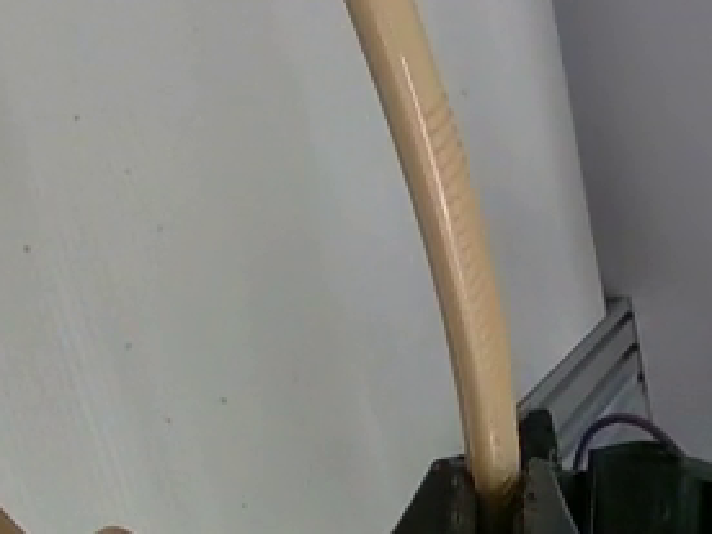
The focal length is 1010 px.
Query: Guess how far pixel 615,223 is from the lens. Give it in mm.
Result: about 871 mm
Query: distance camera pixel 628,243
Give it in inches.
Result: about 34.3 in
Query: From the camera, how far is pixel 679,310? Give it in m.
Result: about 0.861 m
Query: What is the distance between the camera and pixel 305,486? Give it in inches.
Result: about 19.3 in
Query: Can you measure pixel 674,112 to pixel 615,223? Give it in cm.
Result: about 11.0 cm
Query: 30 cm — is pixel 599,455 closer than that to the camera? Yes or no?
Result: no
